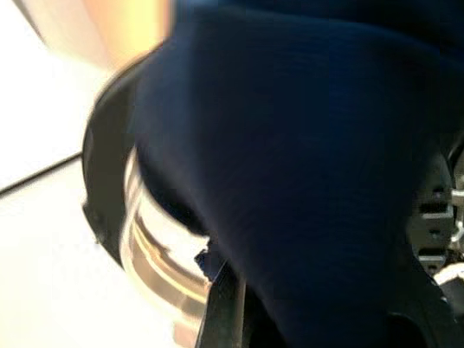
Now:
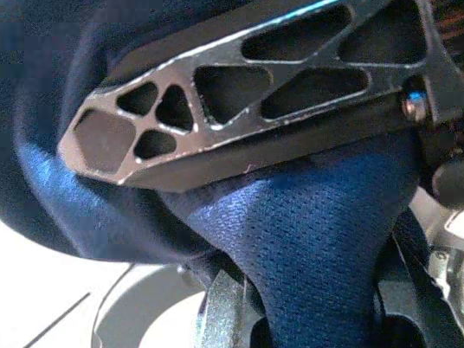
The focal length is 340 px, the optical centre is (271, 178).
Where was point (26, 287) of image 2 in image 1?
[35, 124]
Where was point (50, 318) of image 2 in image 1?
[55, 160]
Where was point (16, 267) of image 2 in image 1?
[27, 100]
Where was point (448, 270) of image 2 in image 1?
out of view
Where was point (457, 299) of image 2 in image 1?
out of view
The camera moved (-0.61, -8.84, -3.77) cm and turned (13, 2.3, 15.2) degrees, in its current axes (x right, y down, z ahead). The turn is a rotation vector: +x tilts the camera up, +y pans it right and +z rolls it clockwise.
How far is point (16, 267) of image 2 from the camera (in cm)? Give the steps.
In image 1: (27, 100)
Lens distortion: too large to triangulate
Depth by eye: about 122.2 cm
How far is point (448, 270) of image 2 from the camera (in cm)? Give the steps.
In image 1: out of view, so can't triangulate
Depth by eye: about 36.5 cm
